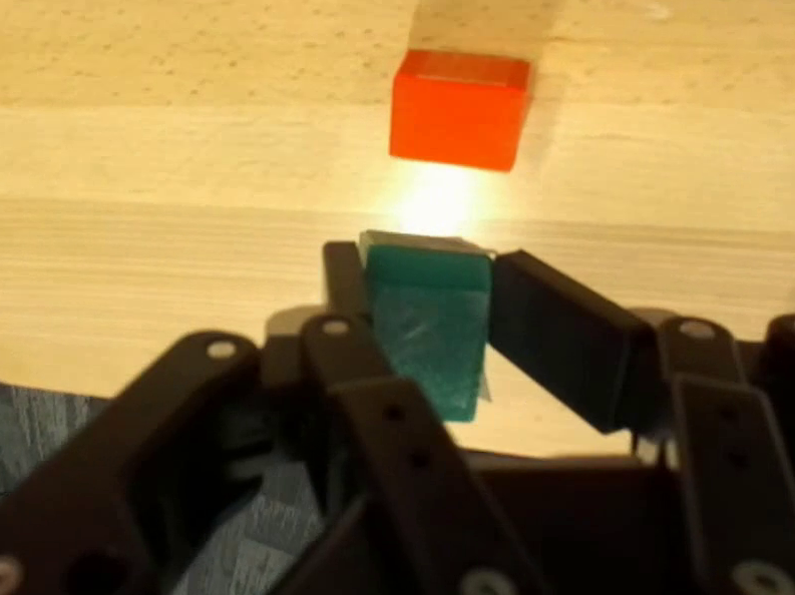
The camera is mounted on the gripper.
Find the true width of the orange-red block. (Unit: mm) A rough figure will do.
~38 millimetres.
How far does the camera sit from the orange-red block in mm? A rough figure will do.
~206 millimetres.
